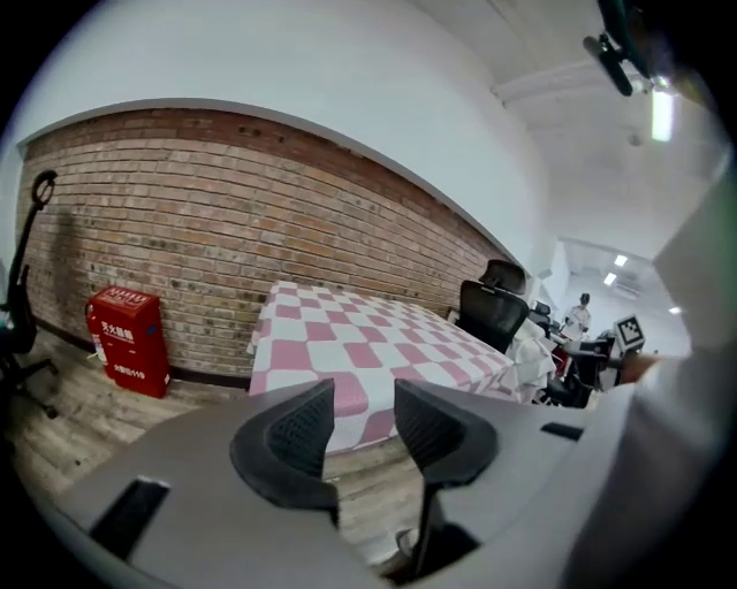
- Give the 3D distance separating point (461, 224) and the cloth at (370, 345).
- roughly 51.5 inches
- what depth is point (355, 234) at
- roughly 36.1 inches
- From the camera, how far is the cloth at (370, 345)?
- roughly 15.7 inches
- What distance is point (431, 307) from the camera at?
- roughly 53.4 inches
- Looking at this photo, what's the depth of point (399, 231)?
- roughly 40.3 inches
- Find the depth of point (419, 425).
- roughly 2.9 inches
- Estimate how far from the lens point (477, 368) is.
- roughly 16.7 inches
